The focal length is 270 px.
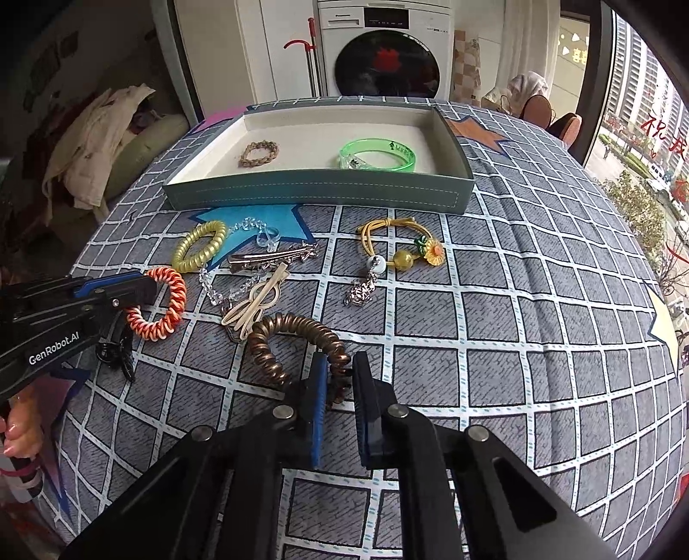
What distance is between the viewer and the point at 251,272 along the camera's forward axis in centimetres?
18.0

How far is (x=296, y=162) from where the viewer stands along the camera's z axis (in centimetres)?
25.9

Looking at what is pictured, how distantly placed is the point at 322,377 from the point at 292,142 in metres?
0.30

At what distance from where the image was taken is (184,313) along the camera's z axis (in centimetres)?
16.6

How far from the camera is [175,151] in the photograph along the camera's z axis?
0.36 meters

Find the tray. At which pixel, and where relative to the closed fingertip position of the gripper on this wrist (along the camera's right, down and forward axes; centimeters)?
(319, 194), offset (-1.6, -11.8, 7.8)

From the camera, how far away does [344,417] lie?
12.3cm

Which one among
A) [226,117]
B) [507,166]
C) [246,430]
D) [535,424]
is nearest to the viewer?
[246,430]

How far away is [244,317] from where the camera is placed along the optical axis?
0.15 meters

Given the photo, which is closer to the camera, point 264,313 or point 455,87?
point 264,313

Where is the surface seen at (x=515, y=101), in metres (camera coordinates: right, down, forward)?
(0.647, -0.701, 0.598)

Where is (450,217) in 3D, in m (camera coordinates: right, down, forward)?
(0.094, -0.064, 0.199)

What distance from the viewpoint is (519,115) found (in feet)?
2.00

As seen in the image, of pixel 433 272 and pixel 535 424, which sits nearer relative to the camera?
pixel 535 424

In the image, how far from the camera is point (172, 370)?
0.465 ft

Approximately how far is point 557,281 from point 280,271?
8.27 inches

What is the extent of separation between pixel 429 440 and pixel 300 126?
39.6 centimetres

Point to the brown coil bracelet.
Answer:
(297, 340)

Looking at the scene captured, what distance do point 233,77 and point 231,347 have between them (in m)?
1.12
